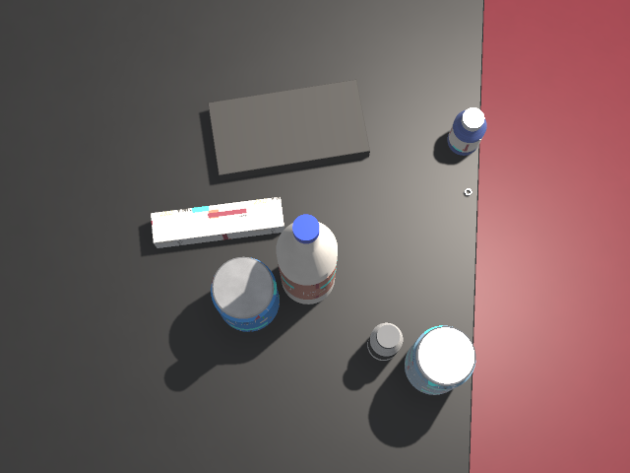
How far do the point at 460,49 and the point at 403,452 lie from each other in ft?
1.96

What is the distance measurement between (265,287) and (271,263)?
0.13 metres

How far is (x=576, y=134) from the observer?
2253 mm

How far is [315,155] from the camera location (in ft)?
4.44

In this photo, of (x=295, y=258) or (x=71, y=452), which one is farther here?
(x=71, y=452)

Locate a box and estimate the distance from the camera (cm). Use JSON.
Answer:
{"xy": [288, 129], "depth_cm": 136.1}

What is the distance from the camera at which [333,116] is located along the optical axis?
1.36 m

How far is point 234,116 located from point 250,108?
0.03 m

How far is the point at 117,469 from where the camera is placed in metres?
1.28

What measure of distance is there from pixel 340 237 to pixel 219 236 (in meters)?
0.17

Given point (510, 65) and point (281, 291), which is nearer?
point (281, 291)

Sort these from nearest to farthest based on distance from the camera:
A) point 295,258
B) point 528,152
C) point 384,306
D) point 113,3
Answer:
1. point 295,258
2. point 384,306
3. point 113,3
4. point 528,152

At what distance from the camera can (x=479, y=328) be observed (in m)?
2.15

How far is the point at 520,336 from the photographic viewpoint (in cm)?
214.3

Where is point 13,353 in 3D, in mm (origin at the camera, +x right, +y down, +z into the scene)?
(-420, 162, 1317)

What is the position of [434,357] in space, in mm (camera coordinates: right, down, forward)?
(149, 150, 1177)

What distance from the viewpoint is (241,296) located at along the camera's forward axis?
121.3 centimetres

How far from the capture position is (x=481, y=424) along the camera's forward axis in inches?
82.64
